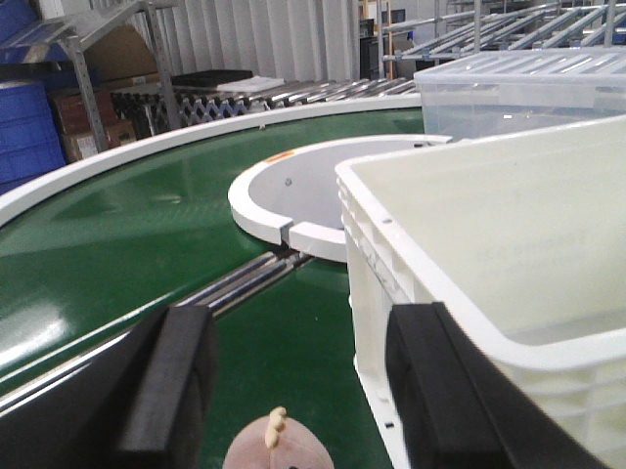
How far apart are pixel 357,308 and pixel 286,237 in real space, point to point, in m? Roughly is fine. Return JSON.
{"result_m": 0.35}
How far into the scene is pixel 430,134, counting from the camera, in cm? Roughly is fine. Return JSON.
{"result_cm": 128}
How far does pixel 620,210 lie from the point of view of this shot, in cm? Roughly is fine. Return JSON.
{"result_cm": 48}
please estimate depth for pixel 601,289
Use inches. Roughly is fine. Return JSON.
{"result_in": 20}
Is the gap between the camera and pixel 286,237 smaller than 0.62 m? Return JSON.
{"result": false}
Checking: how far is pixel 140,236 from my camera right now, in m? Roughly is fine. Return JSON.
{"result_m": 0.91}
